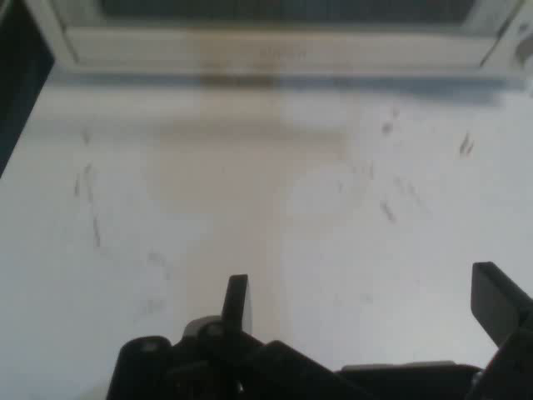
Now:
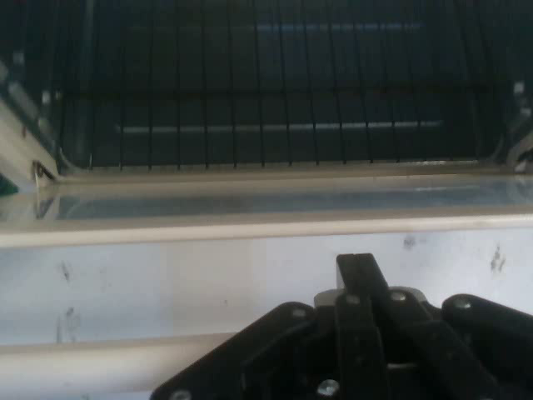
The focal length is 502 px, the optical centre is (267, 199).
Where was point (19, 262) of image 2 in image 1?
[46, 130]
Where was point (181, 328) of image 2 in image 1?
[181, 188]
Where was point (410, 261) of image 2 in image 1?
[385, 146]
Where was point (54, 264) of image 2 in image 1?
[75, 133]
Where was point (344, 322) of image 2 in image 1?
on the gripper
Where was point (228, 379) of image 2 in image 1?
on the gripper
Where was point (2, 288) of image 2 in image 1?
[30, 149]
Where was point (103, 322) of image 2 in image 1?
[115, 179]
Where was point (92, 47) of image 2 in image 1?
out of view
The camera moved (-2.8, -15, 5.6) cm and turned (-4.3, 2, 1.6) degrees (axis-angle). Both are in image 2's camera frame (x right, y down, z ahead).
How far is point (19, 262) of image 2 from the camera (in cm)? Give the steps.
Same point in image 1: (46, 130)
Lens distortion: small
With the camera's turn undone = (46, 130) rotated by (4.3, -2, -1.6) degrees = (19, 96)
Shift in y = 96 - 262 = -166 px
Pixels from centre = 96 - 199 = -103 px
Depth = (focal length × move down - pixels from centre × move ahead) / shift = (502 × (-15) - (-103) × 5.6) / (-166) = (-7530 - (-576.8)) / (-166) = -6953.2 / (-166) = 41.9 cm
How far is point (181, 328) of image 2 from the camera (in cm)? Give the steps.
Same point in image 1: (181, 188)
Lens distortion: small
With the camera's turn undone = (181, 188) rotated by (4.3, -2, -1.6) degrees = (162, 153)
Shift in y = 153 - 328 = -175 px
Pixels from centre = 153 - 199 = -46 px
Depth = (focal length × move down - pixels from centre × move ahead) / shift = (502 × (-15) - (-46) × 5.6) / (-175) = (-7530 - (-257.6)) / (-175) = -7272.4 / (-175) = 41.6 cm
